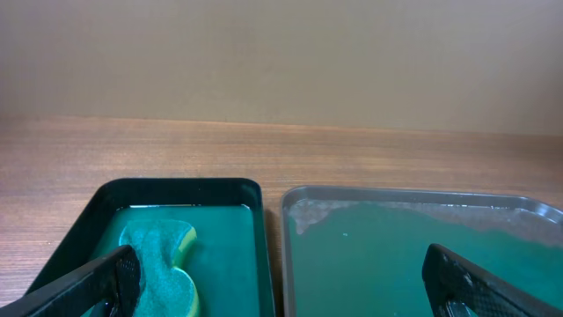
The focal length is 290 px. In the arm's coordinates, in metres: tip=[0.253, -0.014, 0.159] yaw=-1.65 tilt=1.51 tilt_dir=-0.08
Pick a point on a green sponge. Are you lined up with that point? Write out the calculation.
Green sponge: at (163, 255)
Spot straight below the gripper: below the picture
Gap right in the picture ≈ -0.097 m
Gap up in the picture ≈ 0.115 m
Picture right, in the arm's axes = (cos(yaw), sin(yaw)) = (cos(-1.65), sin(-1.65)) = (-0.079, -0.997)
Picture up, in the arm's axes = (-sin(yaw), cos(yaw)) = (0.997, -0.079)
Move = gap right · picture right + gap up · picture up = -0.097 · (-0.079, -0.997) + 0.115 · (0.997, -0.079) = (0.122, 0.088) m
Target = tip + move = (0.253, -0.014) + (0.122, 0.088) = (0.375, 0.074) m
Distance to move = √(0.122² + 0.088²) = 0.150 m
Lined up (within 0.02 m)? 0.150 ≥ 0.02, so no
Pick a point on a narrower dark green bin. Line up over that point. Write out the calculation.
Narrower dark green bin: at (176, 183)
Spot straight below the gripper: below the picture
Gap right in the picture ≈ -0.120 m
Gap up in the picture ≈ 0.221 m
Picture right, in the arm's axes = (cos(yaw), sin(yaw)) = (cos(-1.65), sin(-1.65)) = (-0.079, -0.997)
Picture up, in the arm's axes = (-sin(yaw), cos(yaw)) = (0.997, -0.079)
Move = gap right · picture right + gap up · picture up = -0.120 · (-0.079, -0.997) + 0.221 · (0.997, -0.079) = (0.230, 0.102) m
Target = tip + move = (0.253, -0.014) + (0.230, 0.102) = (0.483, 0.088) m
Distance to move = √(0.230² + 0.102²) = 0.252 m
Lined up before moving (within 0.02 m)? 0.252 ≥ 0.02, so no
